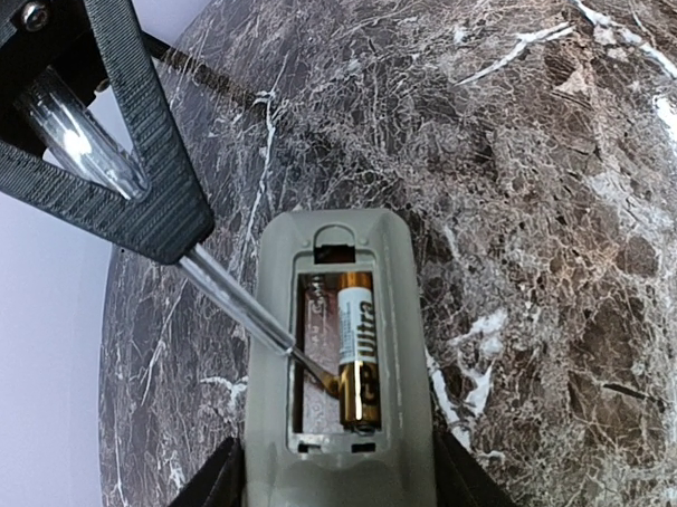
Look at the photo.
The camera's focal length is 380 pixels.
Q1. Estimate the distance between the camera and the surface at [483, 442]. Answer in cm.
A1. 13.5

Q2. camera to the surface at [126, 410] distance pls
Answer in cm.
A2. 35.4

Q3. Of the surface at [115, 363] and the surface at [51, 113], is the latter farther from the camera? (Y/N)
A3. N

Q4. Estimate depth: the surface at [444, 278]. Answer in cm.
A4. 16.7

